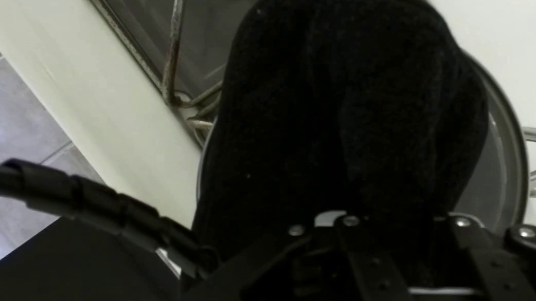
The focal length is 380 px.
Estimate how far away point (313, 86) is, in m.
0.143
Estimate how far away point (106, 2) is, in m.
0.288
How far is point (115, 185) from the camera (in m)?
0.295
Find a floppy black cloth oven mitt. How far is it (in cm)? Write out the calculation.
Location: (350, 132)
Edges: (220, 105), (477, 158)
Apparent span = sqrt((477 - 220)^2 + (158 - 105)^2) = 262 px
True span ≈ 10.7 cm
Distance = focal length * true span / apparent span = 380 * 10.7 / 262 = 15.5 cm
